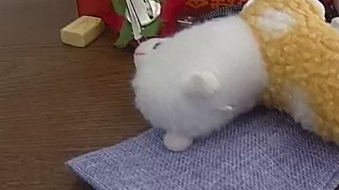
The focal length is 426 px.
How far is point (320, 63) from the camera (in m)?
0.187
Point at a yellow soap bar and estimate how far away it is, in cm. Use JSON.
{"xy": [83, 31], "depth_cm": 31.4}
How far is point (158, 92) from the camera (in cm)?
20.6
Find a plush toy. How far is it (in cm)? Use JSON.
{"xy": [266, 72], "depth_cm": 20.7}
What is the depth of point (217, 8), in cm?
33.4
